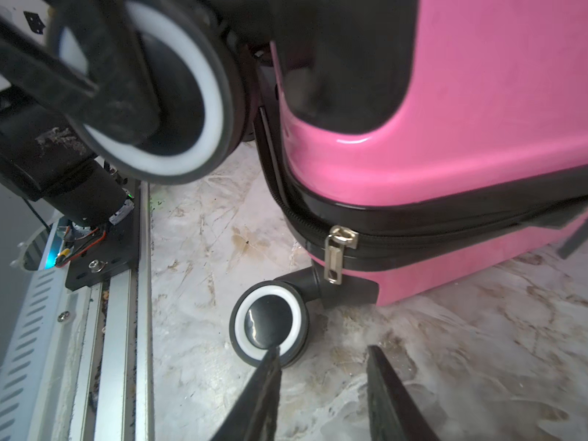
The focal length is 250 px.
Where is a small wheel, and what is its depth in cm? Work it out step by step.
Location: (268, 316)
Edges: (230, 322), (308, 325)
Size in the image = sqrt((308 - 230)^2 + (325 - 322)^2) = 78 px
True size ≈ 5.5 cm
Depth = focal length * true size / size in the image = 250 * 5.5 / 78 = 17.6 cm
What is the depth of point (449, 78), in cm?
7.8
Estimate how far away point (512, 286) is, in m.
0.22
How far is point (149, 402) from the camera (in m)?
0.20
